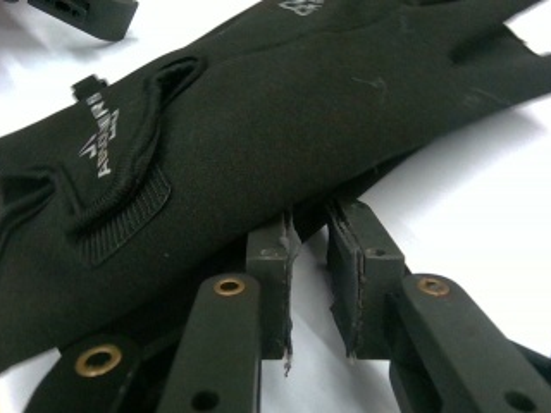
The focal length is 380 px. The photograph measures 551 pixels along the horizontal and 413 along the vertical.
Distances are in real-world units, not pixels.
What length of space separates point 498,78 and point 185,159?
8.6cm

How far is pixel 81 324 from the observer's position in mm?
83

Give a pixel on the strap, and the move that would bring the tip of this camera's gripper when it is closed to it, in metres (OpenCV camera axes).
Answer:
(135, 162), offset (-0.047, -0.019, -0.009)

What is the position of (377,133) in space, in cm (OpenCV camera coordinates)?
(2.4, -1.7, 8.9)

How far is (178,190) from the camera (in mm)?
99

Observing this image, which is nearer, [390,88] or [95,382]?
[95,382]

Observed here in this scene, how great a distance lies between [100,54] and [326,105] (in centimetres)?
13.7

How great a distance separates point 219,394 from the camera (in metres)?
0.05

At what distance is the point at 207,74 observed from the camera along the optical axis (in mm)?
102

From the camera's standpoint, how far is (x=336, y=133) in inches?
3.45

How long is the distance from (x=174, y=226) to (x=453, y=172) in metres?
0.09

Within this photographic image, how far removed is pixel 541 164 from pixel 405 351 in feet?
0.30

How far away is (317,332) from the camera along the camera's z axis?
0.11 m

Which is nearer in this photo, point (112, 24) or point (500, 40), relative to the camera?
point (500, 40)

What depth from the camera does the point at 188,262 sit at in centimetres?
8.4

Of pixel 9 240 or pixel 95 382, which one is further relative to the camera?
pixel 9 240

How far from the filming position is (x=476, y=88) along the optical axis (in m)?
0.10

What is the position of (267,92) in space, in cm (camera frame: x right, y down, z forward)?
(-0.2, -3.2, 10.5)
